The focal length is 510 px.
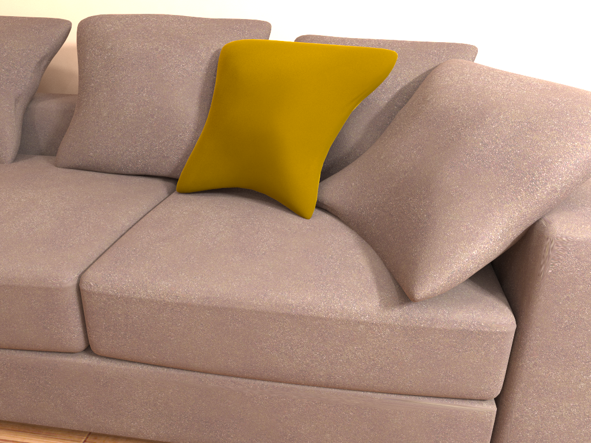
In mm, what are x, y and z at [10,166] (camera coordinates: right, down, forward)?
(-1089, -209, 1958)

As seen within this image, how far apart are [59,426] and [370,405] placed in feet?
2.83

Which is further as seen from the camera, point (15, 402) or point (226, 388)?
point (15, 402)

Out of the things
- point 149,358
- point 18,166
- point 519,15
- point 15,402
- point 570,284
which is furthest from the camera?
point 519,15

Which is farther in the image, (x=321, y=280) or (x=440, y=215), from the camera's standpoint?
(x=321, y=280)

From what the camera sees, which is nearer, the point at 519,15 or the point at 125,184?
the point at 125,184

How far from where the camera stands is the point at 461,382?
116 cm

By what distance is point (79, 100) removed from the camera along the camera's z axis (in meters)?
1.94

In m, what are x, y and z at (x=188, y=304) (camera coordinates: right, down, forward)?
(-0.25, 0.19, 1.19)

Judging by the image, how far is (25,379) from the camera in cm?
136

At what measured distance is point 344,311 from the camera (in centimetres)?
114

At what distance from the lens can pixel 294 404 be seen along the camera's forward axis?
127 centimetres

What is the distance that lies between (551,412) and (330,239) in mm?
658

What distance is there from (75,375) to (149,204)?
0.58 m

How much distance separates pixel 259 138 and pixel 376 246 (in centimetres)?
48

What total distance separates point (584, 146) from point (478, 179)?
0.69ft

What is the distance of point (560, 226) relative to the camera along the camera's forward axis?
1022mm

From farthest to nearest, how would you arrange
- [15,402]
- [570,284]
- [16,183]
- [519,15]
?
[519,15], [16,183], [15,402], [570,284]

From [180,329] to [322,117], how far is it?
714 mm

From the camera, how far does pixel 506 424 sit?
47.6 inches

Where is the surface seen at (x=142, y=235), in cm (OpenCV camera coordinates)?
(-42, 4, 141)

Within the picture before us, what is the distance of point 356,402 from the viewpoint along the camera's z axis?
1236 millimetres

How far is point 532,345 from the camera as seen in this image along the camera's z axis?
3.65 feet
